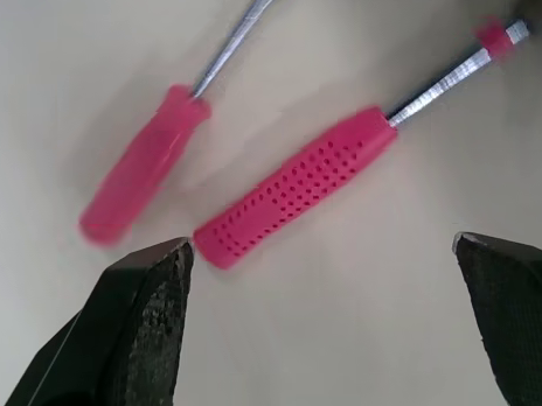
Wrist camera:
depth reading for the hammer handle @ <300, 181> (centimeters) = 19
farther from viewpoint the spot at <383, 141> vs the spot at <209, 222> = spot at <209, 222>
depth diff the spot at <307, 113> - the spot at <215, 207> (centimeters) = -3
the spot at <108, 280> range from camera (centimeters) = 7
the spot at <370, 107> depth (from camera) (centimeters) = 17
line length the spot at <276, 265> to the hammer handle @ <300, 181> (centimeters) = 4
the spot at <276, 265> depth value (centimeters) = 21
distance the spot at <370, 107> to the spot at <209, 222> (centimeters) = 9
